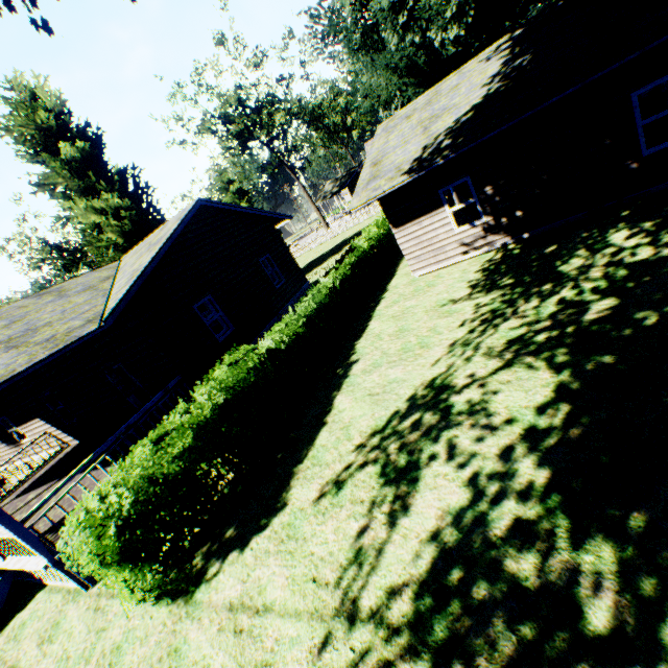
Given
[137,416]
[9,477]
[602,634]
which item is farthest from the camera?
[9,477]

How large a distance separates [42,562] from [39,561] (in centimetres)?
21

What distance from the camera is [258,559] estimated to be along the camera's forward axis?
552cm

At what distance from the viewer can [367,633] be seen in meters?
3.82

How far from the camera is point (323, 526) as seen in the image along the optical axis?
5414 mm

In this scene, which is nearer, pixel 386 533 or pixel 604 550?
pixel 604 550

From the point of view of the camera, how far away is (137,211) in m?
24.0

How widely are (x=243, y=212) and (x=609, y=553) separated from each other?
15776mm

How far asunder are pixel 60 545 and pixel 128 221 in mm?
23257

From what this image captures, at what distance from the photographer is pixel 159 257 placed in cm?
1058

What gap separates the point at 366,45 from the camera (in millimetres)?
21781

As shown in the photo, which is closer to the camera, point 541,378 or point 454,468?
point 454,468

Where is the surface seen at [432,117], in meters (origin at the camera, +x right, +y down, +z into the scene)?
(3.53, -7.76, 11.97)

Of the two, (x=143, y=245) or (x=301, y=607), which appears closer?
(x=301, y=607)

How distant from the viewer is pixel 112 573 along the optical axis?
18.0ft

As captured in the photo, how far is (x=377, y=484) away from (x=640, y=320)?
5208mm

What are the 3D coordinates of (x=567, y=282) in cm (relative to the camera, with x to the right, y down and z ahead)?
(537, -119, 769)

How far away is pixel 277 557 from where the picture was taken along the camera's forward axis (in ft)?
17.6

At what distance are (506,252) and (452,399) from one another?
6907 millimetres

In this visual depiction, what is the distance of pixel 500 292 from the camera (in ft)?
29.1

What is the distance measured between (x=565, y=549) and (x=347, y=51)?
1121 inches

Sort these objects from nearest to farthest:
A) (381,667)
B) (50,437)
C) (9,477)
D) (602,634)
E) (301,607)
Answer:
(602,634), (381,667), (301,607), (50,437), (9,477)

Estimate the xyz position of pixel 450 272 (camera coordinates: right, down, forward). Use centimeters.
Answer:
(416, -218, 1195)
